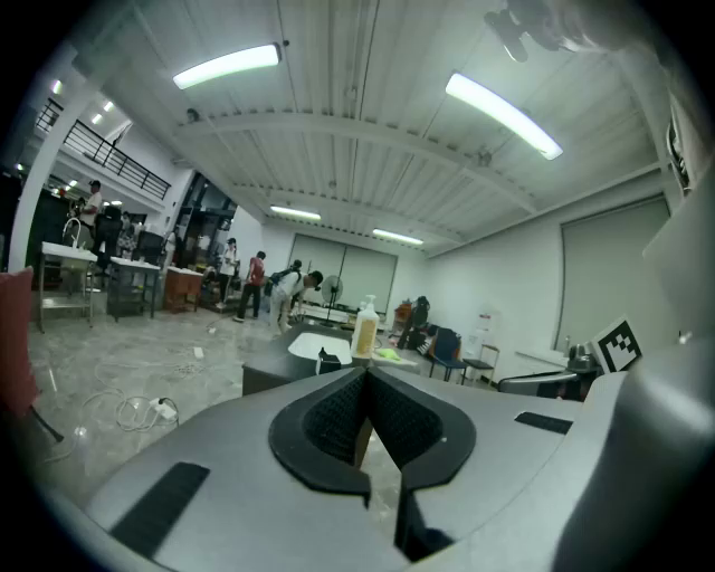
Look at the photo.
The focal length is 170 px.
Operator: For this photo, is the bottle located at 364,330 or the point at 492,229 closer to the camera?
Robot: The bottle located at 364,330.
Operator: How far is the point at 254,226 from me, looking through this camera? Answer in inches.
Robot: About 183.0 in.
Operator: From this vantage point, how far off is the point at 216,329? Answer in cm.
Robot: About 216.9 cm.
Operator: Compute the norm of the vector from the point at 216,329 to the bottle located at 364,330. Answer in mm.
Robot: About 2766 mm.
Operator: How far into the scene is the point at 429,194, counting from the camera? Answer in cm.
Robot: About 255.0 cm.
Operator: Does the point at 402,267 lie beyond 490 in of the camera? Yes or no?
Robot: No.
